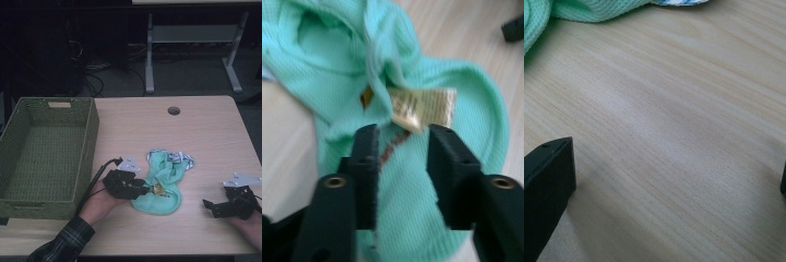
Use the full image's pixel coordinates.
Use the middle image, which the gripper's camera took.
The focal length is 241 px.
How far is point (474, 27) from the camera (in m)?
0.23
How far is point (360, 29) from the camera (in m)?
0.17
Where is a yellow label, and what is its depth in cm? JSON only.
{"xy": [421, 107], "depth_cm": 14.5}
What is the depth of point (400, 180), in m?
0.15
